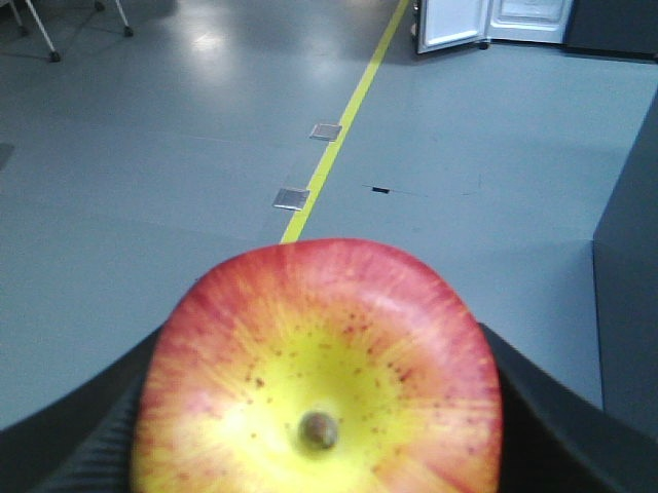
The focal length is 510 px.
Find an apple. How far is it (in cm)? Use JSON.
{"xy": [321, 365], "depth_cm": 9.2}
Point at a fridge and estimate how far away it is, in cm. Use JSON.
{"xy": [446, 23], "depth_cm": 245.8}
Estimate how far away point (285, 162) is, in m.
2.067
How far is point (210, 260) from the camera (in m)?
1.712
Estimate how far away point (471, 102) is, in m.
2.280
